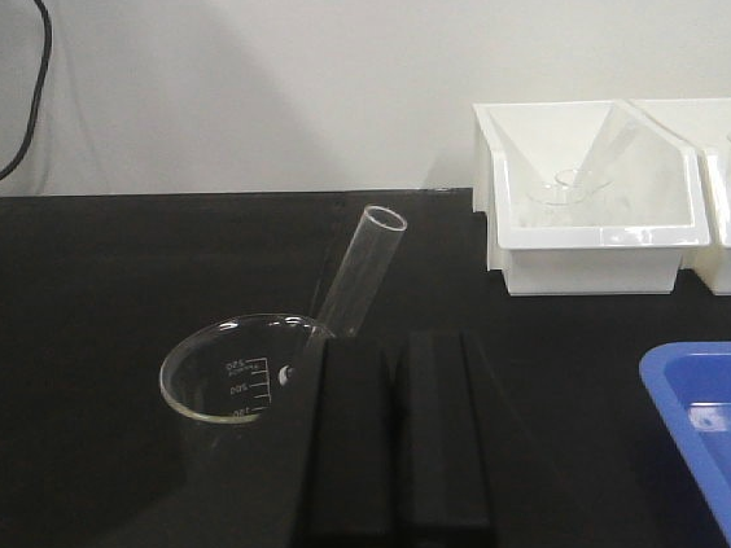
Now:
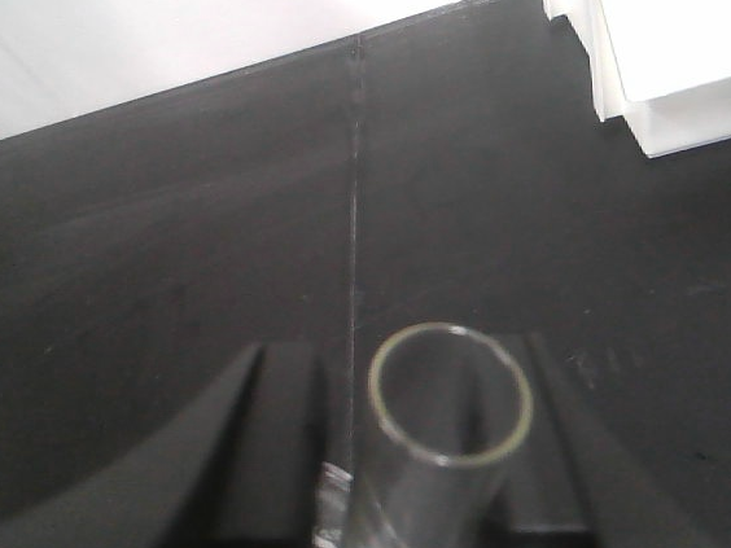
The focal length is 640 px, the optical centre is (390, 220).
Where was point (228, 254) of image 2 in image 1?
[223, 296]
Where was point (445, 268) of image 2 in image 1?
[371, 327]
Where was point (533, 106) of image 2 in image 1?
[450, 256]
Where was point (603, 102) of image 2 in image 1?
[490, 257]
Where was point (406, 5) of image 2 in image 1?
[382, 182]
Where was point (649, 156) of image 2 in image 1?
[511, 294]
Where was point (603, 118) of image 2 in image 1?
[489, 268]
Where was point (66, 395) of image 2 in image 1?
[89, 352]
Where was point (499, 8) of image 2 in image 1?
[444, 199]
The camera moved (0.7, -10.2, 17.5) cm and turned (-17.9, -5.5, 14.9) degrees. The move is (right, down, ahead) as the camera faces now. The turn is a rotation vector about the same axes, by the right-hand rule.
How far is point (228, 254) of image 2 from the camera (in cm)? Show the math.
In image 1: (223, 296)
Lens distortion: small
Corrected for the turn = (223, 296) rotated by (17.9, 5.5, -14.9) degrees = (285, 129)
Parallax in y = 129 − 254 = -125 px
Pixels from centre = 129 − 220 = -91 px
Depth = (focal length × move down − pixels from centre × move ahead) ÷ parallax = (640 × (-10.2) − (-91) × 17.5) ÷ (-125) = (-6528 − (-1592.5)) ÷ (-125) = -4935.5 ÷ (-125) = 39.5 cm
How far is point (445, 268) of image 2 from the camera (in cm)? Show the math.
In image 1: (371, 327)
Lens distortion: small
Corrected for the turn = (371, 327) rotated by (17.9, 5.5, -14.9) degrees = (434, 121)
Parallax in y = 121 − 268 = -147 px
Pixels from centre = 121 − 220 = -99 px
Depth = (focal length × move down − pixels from centre × move ahead) ÷ parallax = (640 × (-10.2) − (-99) × 17.5) ÷ (-147) = (-6528 − (-1732.5)) ÷ (-147) = -4795.5 ÷ (-147) = 32.6 cm
